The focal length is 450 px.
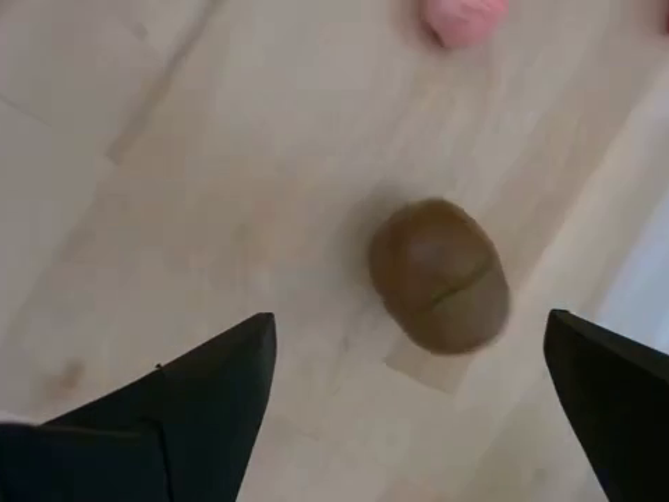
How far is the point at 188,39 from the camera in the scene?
0.520 feet

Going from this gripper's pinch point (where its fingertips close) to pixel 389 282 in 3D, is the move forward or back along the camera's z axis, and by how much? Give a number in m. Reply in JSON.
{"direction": "forward", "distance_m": 0.062}

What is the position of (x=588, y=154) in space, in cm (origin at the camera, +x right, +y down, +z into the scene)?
(13.2, -5.0, 22.5)

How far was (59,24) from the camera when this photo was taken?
14.7 cm

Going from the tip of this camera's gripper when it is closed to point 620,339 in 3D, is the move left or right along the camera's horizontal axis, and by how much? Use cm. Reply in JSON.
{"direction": "right", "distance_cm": 3.7}

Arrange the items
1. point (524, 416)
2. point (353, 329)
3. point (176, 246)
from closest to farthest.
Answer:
point (176, 246) < point (353, 329) < point (524, 416)

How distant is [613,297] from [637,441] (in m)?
0.22

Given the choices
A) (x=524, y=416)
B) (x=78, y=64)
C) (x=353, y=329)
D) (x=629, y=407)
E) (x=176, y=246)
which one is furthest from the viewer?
(x=524, y=416)

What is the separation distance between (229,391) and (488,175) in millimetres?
169

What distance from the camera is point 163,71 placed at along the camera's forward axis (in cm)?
15.9

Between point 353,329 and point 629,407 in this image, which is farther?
point 353,329

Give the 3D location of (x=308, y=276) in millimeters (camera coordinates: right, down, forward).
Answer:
(-11, 11, 194)

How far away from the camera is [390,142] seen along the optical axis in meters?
0.19

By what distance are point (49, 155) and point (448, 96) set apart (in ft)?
0.50

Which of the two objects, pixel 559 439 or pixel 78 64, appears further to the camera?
pixel 559 439

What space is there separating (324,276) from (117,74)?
0.11 metres

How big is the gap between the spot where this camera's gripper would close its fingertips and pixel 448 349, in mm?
77

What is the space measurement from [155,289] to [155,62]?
81 mm

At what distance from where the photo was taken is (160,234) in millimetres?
171

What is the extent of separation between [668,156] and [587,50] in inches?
3.43

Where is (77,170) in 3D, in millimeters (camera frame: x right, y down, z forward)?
(-87, -27, 158)

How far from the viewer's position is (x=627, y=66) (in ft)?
0.72

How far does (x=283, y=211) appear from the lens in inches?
7.22

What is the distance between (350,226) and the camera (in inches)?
7.62

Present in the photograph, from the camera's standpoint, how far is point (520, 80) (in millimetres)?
203

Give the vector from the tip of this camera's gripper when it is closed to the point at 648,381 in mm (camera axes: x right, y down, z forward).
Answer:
(32, 1, -40)

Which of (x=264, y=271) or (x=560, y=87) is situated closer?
(x=264, y=271)
